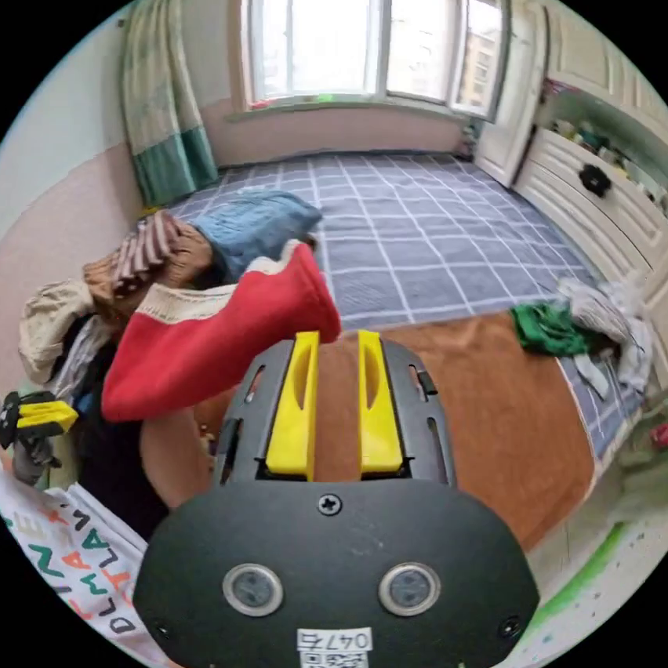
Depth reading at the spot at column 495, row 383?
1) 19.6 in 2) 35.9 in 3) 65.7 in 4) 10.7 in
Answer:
1
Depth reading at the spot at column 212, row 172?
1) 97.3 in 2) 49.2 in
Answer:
2
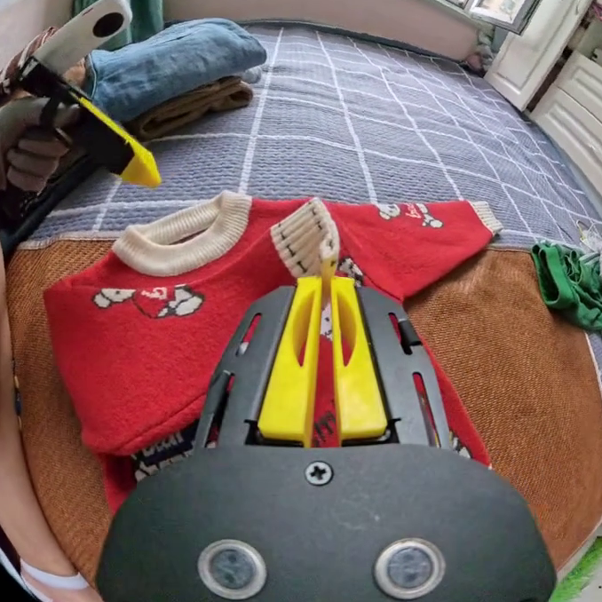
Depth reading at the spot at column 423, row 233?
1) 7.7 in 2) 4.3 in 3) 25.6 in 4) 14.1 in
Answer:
4
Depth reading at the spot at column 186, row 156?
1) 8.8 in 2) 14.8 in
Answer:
2
